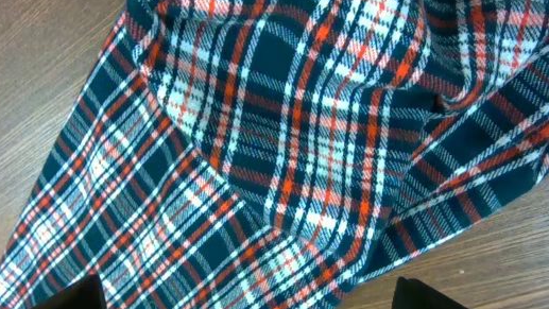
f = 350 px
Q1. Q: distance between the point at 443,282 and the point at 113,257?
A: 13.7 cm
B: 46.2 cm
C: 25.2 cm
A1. C

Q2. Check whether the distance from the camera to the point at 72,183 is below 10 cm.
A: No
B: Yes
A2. A

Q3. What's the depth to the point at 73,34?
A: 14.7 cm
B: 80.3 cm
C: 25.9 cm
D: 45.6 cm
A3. C

